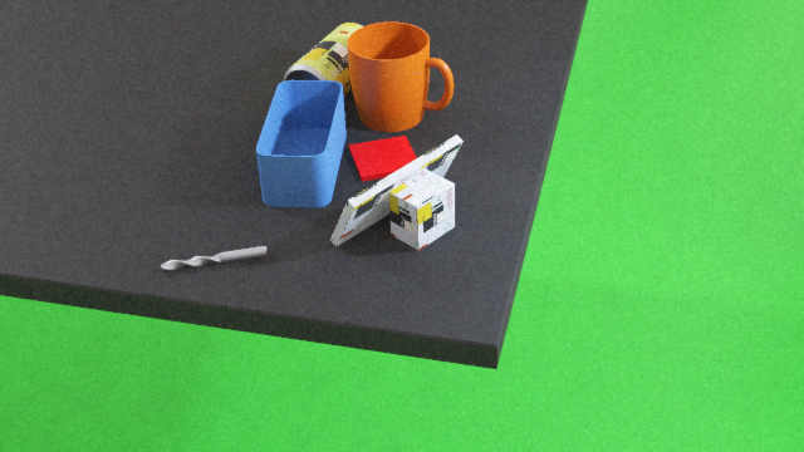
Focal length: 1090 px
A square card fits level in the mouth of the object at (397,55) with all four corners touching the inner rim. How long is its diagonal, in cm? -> Approx. 8.7 centimeters.
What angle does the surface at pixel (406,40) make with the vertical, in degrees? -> Approx. 1°.
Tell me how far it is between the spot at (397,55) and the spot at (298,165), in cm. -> Approx. 24.0 centimeters.
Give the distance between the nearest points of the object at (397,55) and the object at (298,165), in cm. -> Approx. 1.7 centimeters.
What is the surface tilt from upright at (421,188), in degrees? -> Approx. 90°.
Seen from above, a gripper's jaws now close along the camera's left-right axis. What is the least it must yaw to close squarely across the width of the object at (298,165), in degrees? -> Approx. 6°.
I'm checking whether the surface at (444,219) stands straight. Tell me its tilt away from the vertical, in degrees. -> Approx. 0°.
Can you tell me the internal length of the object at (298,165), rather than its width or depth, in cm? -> Approx. 14.9 centimeters.
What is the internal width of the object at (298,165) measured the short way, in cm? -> Approx. 6.9 centimeters.
